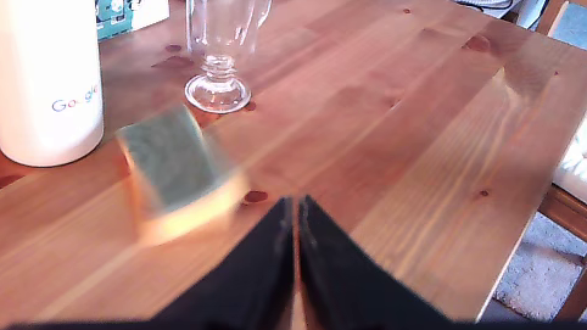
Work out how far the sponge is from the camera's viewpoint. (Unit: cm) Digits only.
36.4
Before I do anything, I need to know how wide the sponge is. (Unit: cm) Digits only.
7.3
